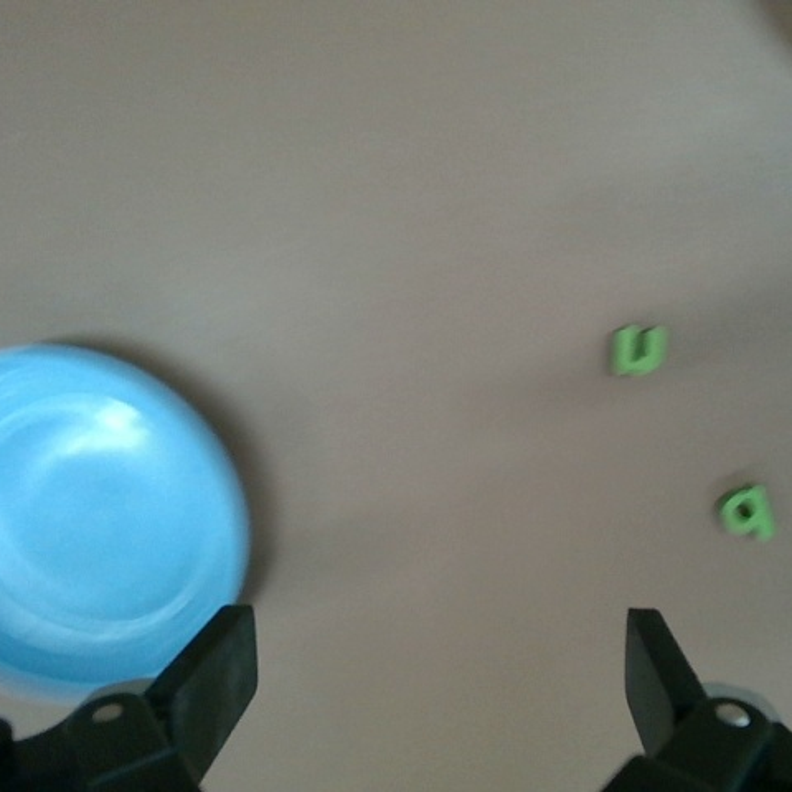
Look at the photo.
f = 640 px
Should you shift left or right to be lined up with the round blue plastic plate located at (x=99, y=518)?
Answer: I'm going with left.
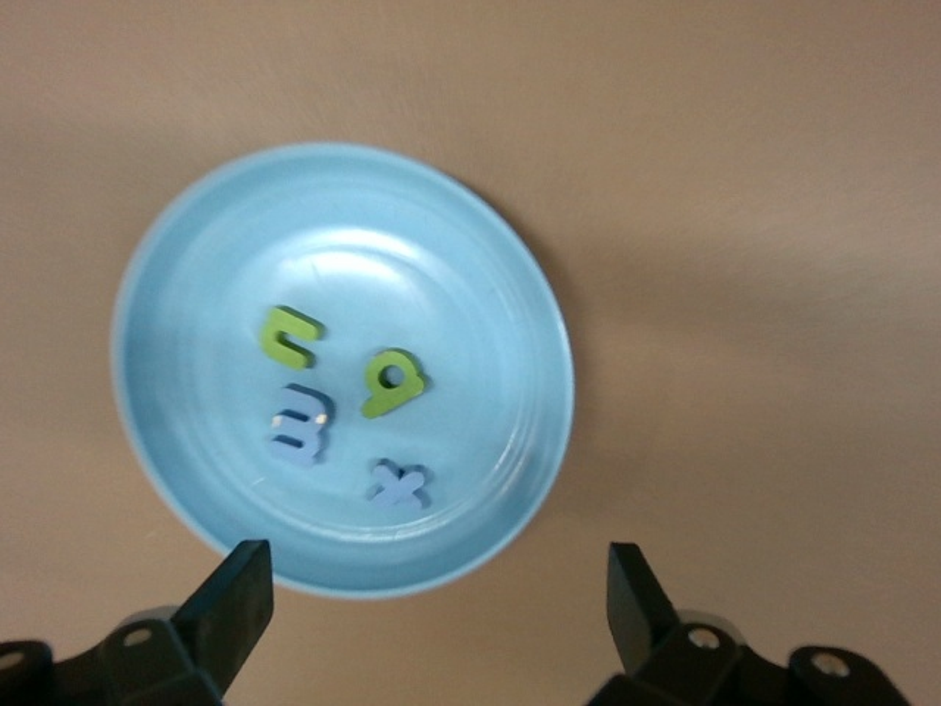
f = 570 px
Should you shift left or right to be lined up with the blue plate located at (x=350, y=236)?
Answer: I'm going with left.
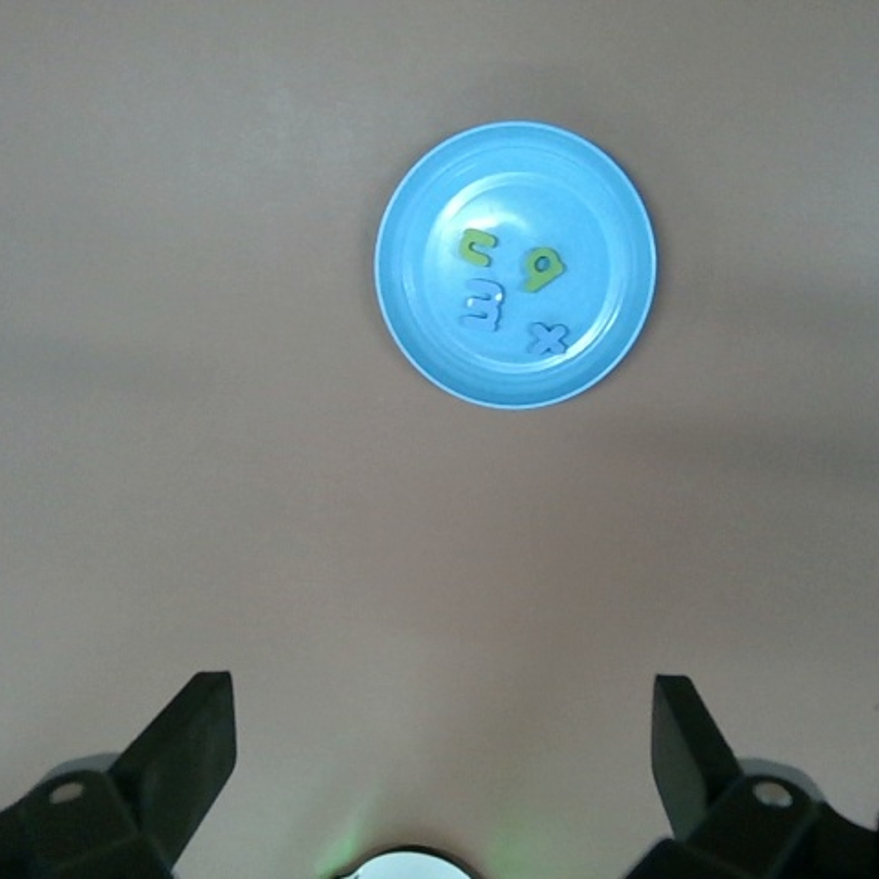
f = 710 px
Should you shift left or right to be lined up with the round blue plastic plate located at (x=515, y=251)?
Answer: I'm going with right.
